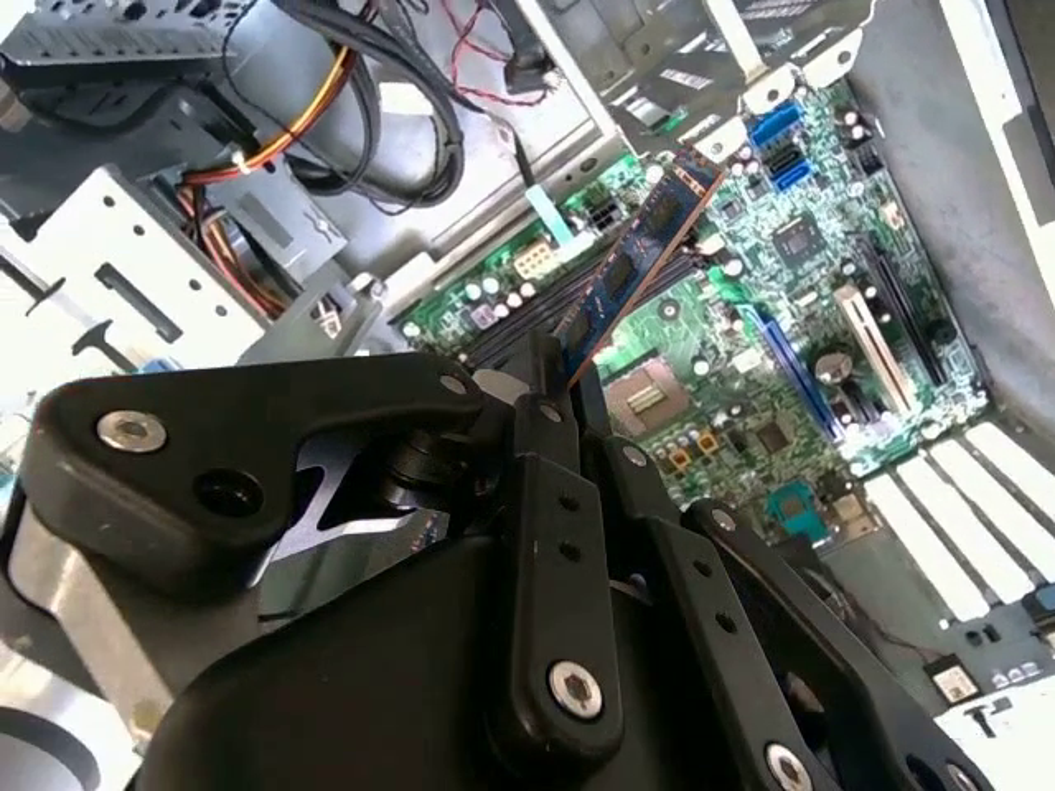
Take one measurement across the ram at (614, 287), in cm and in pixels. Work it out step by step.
Real size ≈ 5.1 cm
Edges: (563, 359), (706, 159)
Apparent size = √((706 - 563)² + (359 - 159)²) = 246 px
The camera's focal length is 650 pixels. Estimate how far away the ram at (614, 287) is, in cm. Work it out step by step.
Depth = focal length × real size / apparent size = 650 × 5.1 / 246 = 13.5 cm
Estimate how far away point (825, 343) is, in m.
0.35
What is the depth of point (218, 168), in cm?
27.5
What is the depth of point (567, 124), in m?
0.32
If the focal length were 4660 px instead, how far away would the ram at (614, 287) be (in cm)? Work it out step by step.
Depth = focal length × real size / apparent size = 4660 × 5.1 / 246 = 96.6 cm
